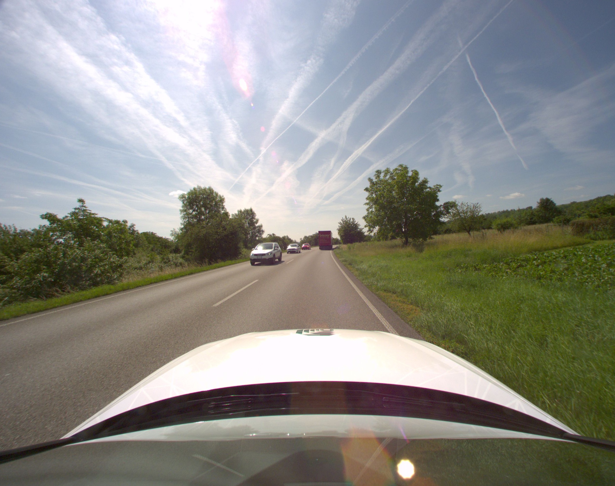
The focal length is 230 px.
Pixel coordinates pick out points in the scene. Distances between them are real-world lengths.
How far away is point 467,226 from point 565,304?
32.3 m

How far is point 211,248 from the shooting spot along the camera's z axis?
24.3 metres

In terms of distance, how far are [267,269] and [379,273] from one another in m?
6.69

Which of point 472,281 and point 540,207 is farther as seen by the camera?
point 540,207

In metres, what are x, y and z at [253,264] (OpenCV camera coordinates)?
(-4.37, 1.73, 17.30)

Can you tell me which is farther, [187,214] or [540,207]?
[540,207]

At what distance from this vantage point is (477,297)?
16.8 ft

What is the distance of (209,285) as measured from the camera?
28.4 ft

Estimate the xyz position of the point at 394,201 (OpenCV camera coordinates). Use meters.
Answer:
(10.55, -5.03, 29.47)

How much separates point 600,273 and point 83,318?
42.8 ft

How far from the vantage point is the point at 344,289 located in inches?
299

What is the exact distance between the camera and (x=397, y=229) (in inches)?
1240

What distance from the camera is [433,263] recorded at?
11.2m

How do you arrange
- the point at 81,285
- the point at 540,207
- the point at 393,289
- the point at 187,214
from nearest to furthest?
the point at 393,289, the point at 81,285, the point at 187,214, the point at 540,207

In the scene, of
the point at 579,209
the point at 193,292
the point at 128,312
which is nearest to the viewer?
the point at 128,312

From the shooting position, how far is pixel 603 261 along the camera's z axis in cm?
735

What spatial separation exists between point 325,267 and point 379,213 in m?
14.8

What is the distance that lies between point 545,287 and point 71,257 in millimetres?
16368

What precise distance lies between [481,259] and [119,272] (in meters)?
18.7

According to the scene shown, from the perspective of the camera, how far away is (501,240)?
1521 centimetres

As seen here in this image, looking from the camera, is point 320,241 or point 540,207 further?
point 540,207

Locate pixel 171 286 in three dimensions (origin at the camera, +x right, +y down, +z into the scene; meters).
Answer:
(-5.34, 1.69, 8.78)

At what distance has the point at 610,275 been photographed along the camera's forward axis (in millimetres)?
5778
